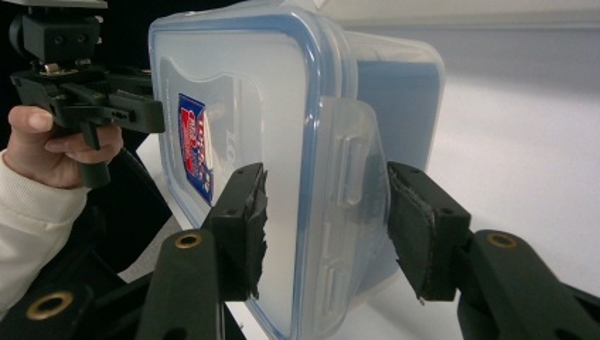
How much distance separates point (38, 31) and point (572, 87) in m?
0.361

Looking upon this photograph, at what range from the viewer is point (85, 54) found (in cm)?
26.9

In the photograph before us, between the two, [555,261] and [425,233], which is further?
[555,261]

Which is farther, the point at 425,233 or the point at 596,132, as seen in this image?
the point at 596,132

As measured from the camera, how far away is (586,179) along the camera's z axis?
5.76 inches

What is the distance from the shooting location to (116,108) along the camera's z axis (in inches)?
8.46

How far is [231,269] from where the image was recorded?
0.069m

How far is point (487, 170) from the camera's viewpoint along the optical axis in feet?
0.572

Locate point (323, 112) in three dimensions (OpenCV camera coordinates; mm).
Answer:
(6, -14, 77)

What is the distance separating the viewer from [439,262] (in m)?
0.073

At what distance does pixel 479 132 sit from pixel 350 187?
142 millimetres

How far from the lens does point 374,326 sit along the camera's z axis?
16.7cm

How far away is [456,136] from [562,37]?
0.284ft

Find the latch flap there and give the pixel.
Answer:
(350, 170)

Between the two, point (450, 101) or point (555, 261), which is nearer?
point (555, 261)

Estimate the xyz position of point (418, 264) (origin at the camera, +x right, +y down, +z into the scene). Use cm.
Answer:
(3.0, 2.4, 7.8)

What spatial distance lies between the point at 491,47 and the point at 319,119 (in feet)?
0.667

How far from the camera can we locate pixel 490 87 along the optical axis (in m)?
0.200
